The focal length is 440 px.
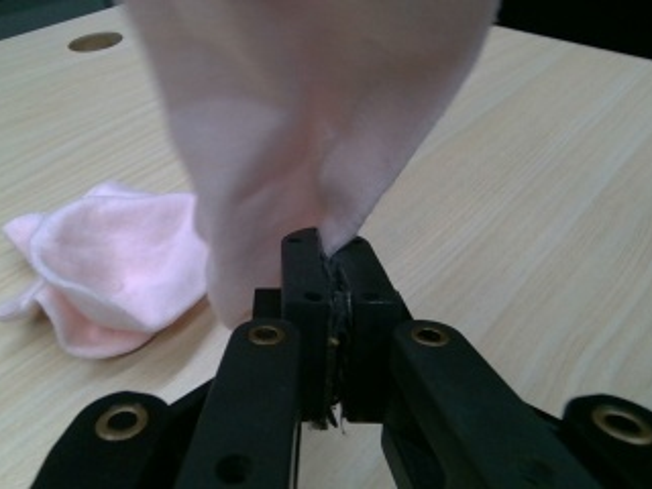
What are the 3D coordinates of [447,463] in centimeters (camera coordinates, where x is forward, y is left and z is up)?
(5.7, -1.5, -2.7)

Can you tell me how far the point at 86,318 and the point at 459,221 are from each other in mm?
168

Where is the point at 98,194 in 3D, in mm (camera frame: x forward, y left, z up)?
(197, 106, 23)

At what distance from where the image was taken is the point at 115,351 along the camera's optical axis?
15.3 centimetres

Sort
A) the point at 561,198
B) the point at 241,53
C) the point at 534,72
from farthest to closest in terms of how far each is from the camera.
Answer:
the point at 534,72, the point at 561,198, the point at 241,53

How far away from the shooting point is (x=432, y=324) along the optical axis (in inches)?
3.07

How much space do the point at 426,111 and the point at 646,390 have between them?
13.5cm

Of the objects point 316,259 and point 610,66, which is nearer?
point 316,259

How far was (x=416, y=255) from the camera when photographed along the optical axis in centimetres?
20.2

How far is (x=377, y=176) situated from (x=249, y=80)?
0.034m

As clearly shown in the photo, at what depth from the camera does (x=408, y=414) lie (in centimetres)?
7.6

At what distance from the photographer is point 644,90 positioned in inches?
12.71

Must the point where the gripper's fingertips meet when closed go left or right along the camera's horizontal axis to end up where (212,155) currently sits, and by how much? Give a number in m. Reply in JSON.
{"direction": "left", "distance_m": 0.023}

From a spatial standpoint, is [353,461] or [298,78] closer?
[298,78]

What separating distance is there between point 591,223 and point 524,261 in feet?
0.155

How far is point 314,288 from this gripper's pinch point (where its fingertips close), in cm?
3.1

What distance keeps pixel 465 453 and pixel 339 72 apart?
0.069 meters

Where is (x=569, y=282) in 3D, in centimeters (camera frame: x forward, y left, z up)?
(19.3, -10.0, -1.6)

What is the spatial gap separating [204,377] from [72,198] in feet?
0.451

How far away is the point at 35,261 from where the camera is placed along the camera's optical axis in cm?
14.4

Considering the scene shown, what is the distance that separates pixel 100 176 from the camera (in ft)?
0.790

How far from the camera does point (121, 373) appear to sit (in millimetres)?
155

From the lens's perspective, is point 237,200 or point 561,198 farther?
point 561,198

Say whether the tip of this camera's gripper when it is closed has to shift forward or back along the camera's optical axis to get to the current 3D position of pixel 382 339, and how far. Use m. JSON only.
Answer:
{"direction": "back", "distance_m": 0.033}

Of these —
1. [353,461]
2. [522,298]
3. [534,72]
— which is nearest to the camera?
[353,461]

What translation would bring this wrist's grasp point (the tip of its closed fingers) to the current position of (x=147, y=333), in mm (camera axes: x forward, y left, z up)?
(35, 61, -23)

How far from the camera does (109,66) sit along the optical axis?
0.350 meters
